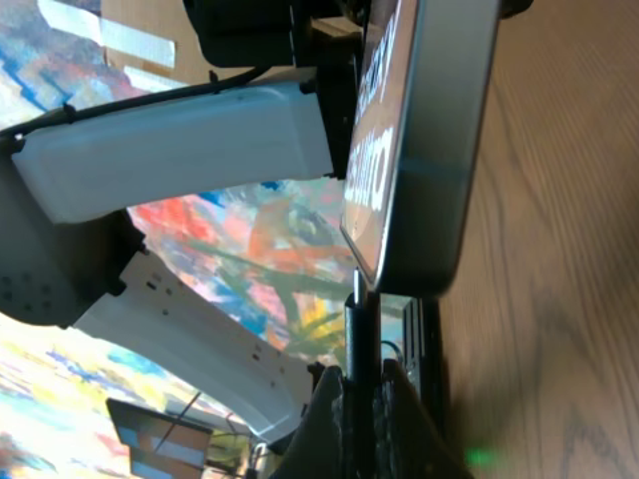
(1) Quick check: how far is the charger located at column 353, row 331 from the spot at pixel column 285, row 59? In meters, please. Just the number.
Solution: 0.213
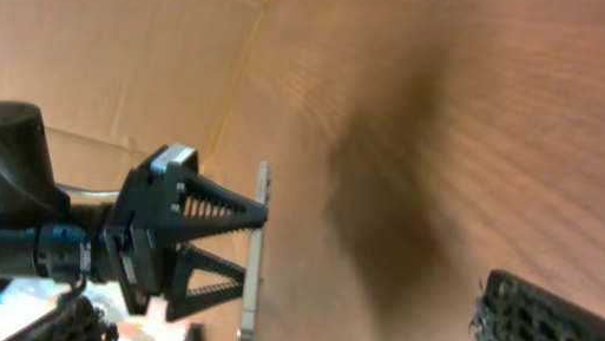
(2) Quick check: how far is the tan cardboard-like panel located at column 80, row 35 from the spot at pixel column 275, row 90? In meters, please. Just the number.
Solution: 0.431
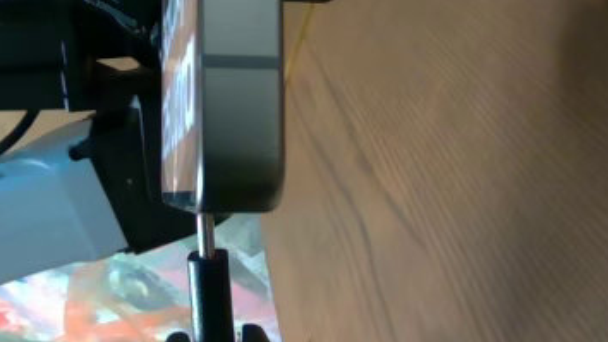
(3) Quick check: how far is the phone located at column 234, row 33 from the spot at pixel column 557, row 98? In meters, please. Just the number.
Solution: 0.287
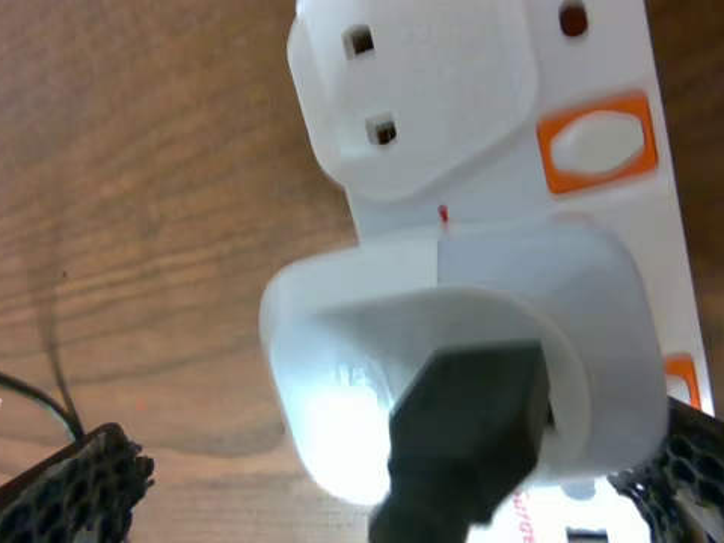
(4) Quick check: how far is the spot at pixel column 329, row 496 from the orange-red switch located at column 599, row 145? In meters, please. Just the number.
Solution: 0.137
